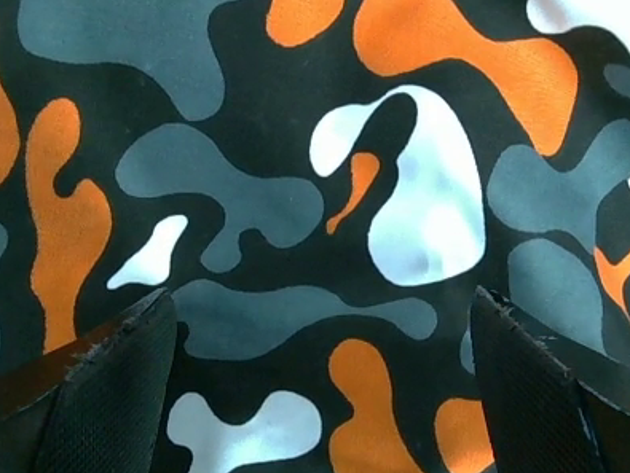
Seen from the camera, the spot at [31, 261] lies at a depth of 14.6 centimeters.
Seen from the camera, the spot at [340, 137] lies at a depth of 15.0 centimeters.
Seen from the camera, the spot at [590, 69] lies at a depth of 15.5 centimeters.
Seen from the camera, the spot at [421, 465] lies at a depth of 16.9 centimeters.
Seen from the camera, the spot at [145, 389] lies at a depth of 12.6 centimeters.
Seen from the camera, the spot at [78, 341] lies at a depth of 11.1 centimeters.
